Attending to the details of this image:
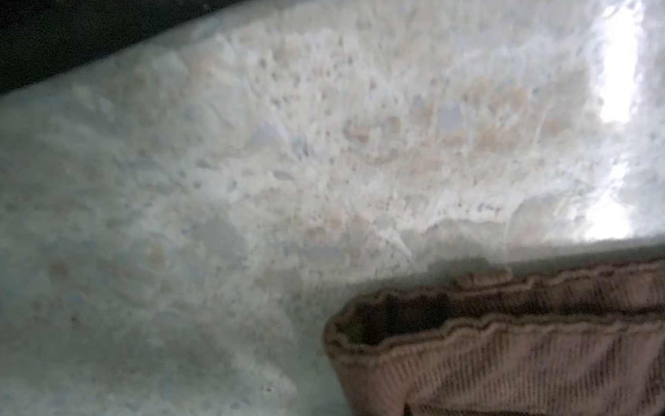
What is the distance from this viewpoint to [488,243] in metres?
0.072

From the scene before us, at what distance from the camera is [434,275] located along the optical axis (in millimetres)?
77

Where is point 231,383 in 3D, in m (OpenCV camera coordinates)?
(-0.029, 0.049, 0.096)

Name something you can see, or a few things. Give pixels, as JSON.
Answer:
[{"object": "trousers", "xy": [553, 370]}]

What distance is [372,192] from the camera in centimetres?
7.1

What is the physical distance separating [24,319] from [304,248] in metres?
0.075

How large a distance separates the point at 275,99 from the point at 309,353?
6.3cm

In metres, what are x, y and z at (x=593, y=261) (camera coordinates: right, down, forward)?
(0.066, 0.012, 0.071)

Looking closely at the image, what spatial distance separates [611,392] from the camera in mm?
70

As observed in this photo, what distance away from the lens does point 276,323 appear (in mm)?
87

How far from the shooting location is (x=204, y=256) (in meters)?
0.081

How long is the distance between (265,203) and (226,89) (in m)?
0.022

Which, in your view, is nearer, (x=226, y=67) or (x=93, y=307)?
(x=226, y=67)

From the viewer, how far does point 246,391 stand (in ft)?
0.319

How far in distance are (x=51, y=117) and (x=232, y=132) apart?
3.5cm

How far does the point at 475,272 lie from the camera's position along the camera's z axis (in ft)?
0.245

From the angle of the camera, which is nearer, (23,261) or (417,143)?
(417,143)
